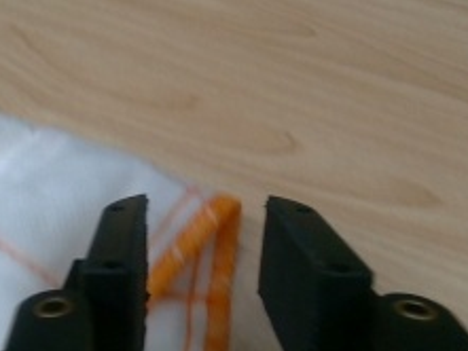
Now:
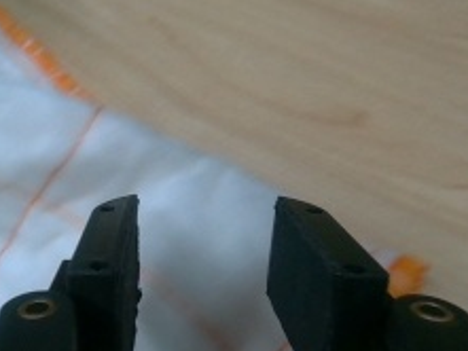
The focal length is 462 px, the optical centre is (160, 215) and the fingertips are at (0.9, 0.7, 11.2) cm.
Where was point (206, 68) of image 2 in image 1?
[61, 68]
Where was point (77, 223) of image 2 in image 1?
out of view
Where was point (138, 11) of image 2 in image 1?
out of view
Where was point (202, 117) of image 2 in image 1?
[55, 109]
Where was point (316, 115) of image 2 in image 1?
[156, 102]
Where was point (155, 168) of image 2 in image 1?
out of view
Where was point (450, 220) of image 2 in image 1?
[264, 179]
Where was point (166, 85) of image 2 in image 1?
[23, 84]
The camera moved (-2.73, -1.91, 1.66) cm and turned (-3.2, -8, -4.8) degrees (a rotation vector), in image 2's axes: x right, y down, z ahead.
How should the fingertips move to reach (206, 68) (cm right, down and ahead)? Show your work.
Match in image 1: (61, 68)
Lens distortion: small
With the camera's turn undone = (61, 68) rotated by (3.2, 8, 4.8) degrees = (139, 37)
Shift in x = 139 - 206 = -67 px
Pixels from centre = 139 - 160 = -21 px
Depth = (focal length * move right - pixels from centre * move ahead) / shift = (462 * (-2.73) - (-21) * 1.66) / (-67) = (-1261.26 - (-34.86)) / (-67) = -1226.4 / (-67) = 18.3 cm
Right of the camera = (x - centre x) * depth / focal length = (206 - 160) * 18.3 / 462 = 1.8 cm
Down from the camera = (y - centre y) * depth / focal length = (68 - 215) * 18.3 / 462 = -5.8 cm
Offset = (right, down, depth) - fingertips = (1.8, -5.8, 18.3) - (0.9, 0.7, 11.2) = (0.9, -6.5, 7.1) cm
Is that point where the fingertips would close? no
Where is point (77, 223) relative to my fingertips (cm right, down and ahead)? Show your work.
Match in image 1: out of view, so can't triangulate
Estimated depth: about 14.6 cm
Right of the camera = (x - centre x) * depth / focal length = (77 - 160) * 14.6 / 462 = -2.6 cm
Down from the camera = (y - centre y) * depth / focal length = (223 - 215) * 14.6 / 462 = 0.3 cm
Offset = (right, down, depth) - fingertips = (-2.6, 0.3, 14.6) - (0.9, 0.7, 11.2) = (-3.5, -0.4, 3.4) cm
Is that point where the fingertips would close? no
